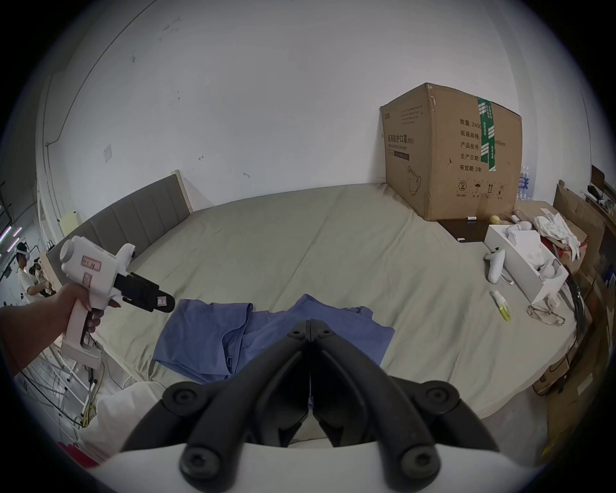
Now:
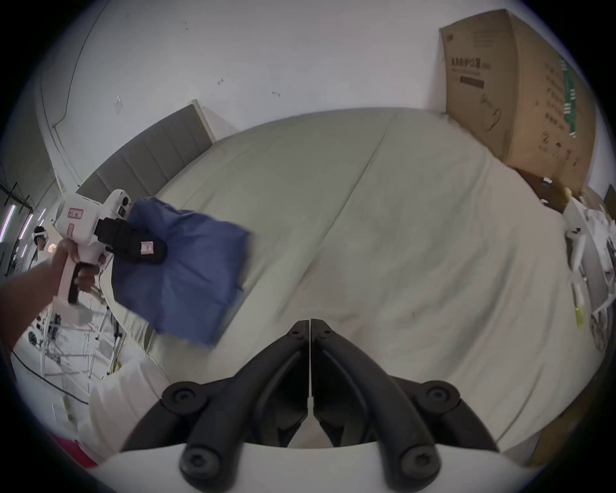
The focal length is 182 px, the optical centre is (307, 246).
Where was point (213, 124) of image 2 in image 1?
[191, 196]
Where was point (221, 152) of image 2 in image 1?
[200, 225]
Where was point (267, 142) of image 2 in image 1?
[239, 221]
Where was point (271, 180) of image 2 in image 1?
[244, 257]
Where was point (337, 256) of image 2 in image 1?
[287, 305]
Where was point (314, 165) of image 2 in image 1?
[274, 245]
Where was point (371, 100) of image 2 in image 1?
[323, 179]
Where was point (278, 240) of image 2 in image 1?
[250, 298]
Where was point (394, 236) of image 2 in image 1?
[322, 290]
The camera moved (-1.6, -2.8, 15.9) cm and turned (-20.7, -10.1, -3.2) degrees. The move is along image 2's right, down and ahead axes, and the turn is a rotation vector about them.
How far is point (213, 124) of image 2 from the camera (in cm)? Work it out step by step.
Match in image 1: (191, 196)
Lens distortion: too large to triangulate
Depth ≈ 100.9 cm
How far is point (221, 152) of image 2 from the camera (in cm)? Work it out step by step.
Match in image 1: (200, 225)
Lens distortion: too large to triangulate
Depth ≈ 74.4 cm
